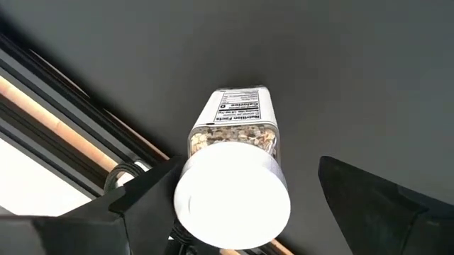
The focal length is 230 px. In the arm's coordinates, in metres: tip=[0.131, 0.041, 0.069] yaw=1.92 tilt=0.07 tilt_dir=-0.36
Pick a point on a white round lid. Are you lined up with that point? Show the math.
White round lid: at (233, 198)
Where the gripper would land: (250, 170)
Offset right in the picture: about -0.007 m
Offset up in the picture: about 0.005 m, ignoring height (the point only appears below the landing spot because of the viewpoint)
Picture right, in the arm's axes = (cos(yaw), sin(yaw)) = (cos(1.92), sin(1.92)) = (-0.342, 0.940)
Picture up, in the arm's axes = (-sin(yaw), cos(yaw)) = (-0.940, -0.342)
Move = offset right * picture right + offset up * picture up = -0.007 * (-0.342, 0.940) + 0.005 * (-0.940, -0.342) = (-0.002, -0.008) m
Target = tip + move = (0.131, 0.041) + (-0.002, -0.008) = (0.129, 0.033) m
Distance to move = sqrt((-0.002)^2 + (-0.008)^2) = 0.008 m
Lined up (within 0.02 m)? 0.008 < 0.02, so yes
